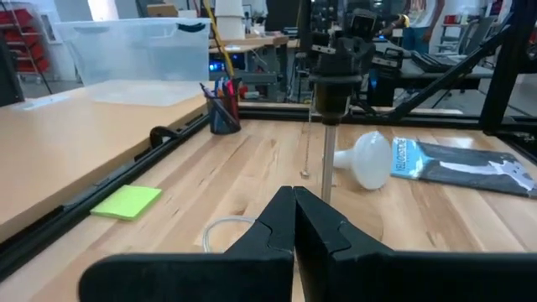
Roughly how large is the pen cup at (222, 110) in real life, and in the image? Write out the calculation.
Real span ≈ 9.1 cm
Edges: (221, 96), (225, 133)
Span in the image = √((225 - 221)² + (133 - 96)²) = 37 px
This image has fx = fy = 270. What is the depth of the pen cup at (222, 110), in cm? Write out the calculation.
Depth = focal length × real span / span in the image = 270 × 9.1 / 37 = 66.4 cm
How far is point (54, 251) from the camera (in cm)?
33.7
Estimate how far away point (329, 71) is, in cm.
27.1
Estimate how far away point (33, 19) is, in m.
4.510
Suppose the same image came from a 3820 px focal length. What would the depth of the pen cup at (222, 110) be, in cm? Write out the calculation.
Depth = focal length × real span / span in the image = 3820 × 9.1 / 37 = 939.5 cm
